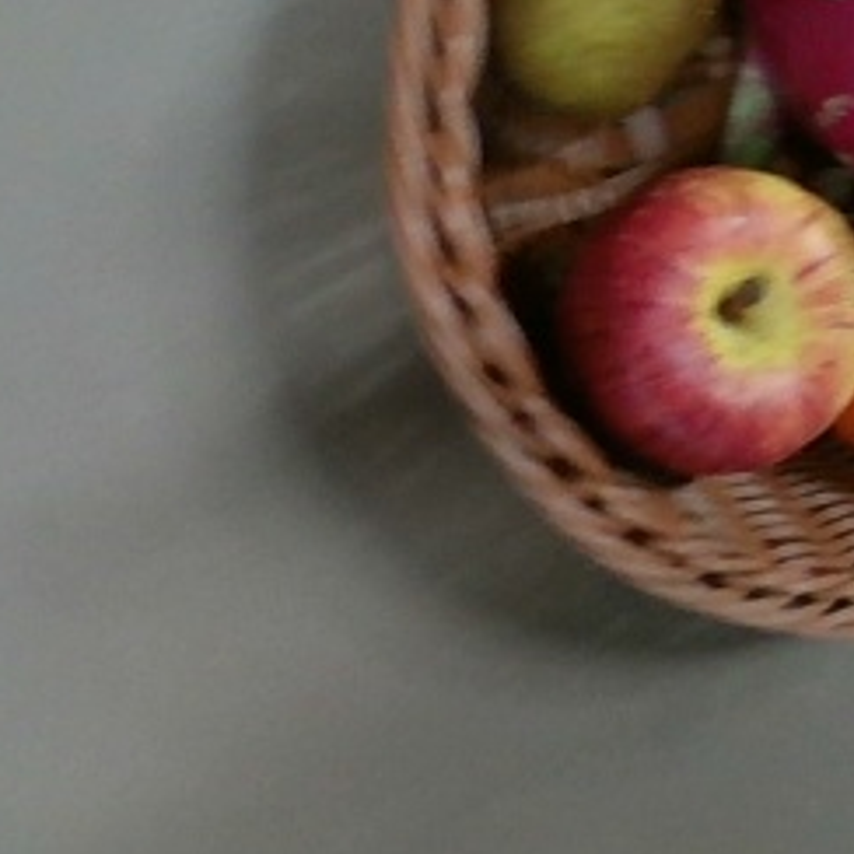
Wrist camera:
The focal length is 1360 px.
How wide must the gripper open to fit around the apple? Round it.
7 centimetres, roughly.
Depth estimate for the apple, please. Round it.
Looks like 30 centimetres.
What depth does the camera see the basket at? Round it.
Depth: 33 centimetres.
